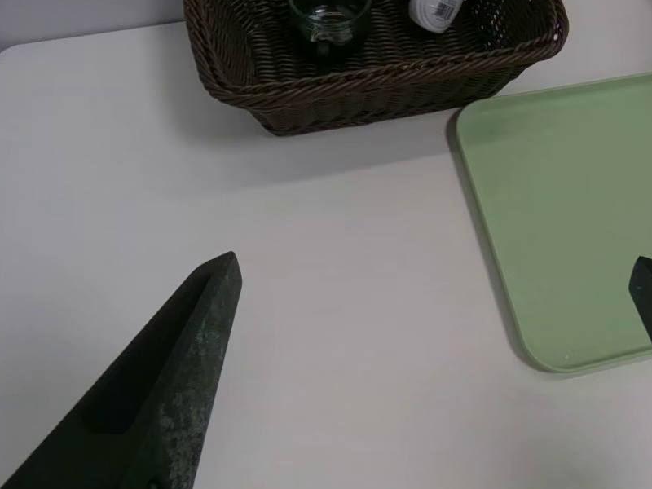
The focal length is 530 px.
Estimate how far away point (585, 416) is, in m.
0.414
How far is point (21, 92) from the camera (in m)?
0.509
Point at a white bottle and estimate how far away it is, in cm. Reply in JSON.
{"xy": [438, 19], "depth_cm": 50.1}
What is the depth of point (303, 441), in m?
0.401
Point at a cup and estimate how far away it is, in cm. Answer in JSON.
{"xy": [333, 41], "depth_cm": 49.1}
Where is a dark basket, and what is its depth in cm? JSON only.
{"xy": [416, 72], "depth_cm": 40.8}
